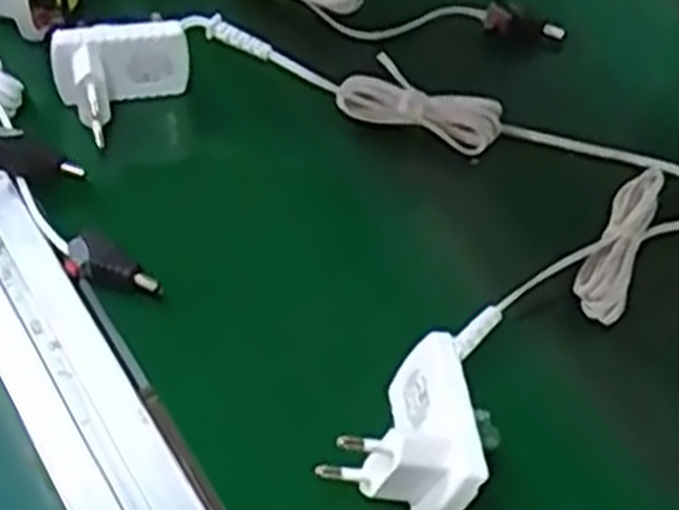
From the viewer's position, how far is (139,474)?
0.343 m

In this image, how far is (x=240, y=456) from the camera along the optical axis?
434 millimetres

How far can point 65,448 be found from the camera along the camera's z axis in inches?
13.58

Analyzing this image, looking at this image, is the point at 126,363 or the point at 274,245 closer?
the point at 126,363

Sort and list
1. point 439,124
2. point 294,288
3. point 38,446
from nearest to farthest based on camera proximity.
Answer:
point 38,446 < point 439,124 < point 294,288

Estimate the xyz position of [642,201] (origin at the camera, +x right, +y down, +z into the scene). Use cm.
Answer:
(12.7, -2.2, 42.7)

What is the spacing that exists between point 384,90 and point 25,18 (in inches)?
7.12

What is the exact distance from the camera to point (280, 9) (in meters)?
0.553

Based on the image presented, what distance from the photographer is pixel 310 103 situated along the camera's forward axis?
47.4 centimetres

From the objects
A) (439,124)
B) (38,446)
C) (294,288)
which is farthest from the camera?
(294,288)

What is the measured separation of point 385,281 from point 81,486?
21.7cm

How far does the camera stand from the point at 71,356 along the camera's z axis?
0.376m

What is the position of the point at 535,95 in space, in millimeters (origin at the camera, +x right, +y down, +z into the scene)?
(105, -85, 546)

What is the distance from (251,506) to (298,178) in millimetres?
161

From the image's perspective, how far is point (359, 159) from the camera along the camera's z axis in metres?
0.488

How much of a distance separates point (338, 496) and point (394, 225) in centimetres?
13.7

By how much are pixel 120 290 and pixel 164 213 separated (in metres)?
0.092

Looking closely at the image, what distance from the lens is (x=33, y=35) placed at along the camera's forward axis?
49.5cm

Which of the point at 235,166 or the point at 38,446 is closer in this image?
the point at 38,446

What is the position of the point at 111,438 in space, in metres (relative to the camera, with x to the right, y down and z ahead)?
(-0.081, 0.065, 0.352)

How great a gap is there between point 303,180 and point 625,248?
0.162 metres

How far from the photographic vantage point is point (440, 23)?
20.55 inches

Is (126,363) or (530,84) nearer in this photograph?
(126,363)
